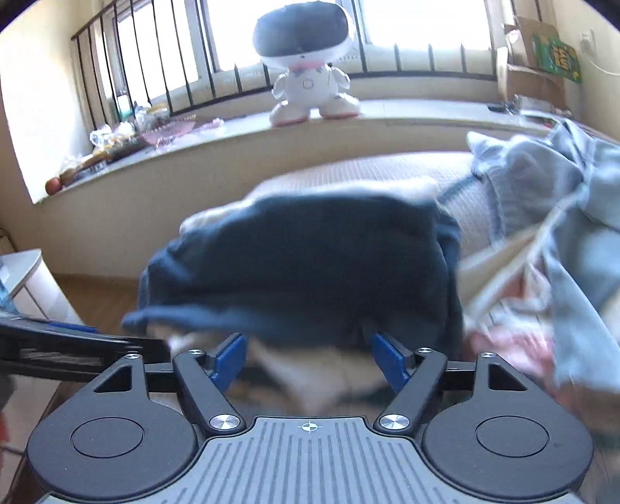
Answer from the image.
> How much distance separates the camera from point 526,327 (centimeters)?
16.0 centimeters.
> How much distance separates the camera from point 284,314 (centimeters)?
22.4 centimeters.
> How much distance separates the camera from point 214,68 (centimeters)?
95.3 centimeters.
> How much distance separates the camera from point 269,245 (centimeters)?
22.9 centimeters.
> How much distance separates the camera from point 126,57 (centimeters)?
93.8 centimeters.
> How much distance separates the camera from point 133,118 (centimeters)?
106.4 centimeters.
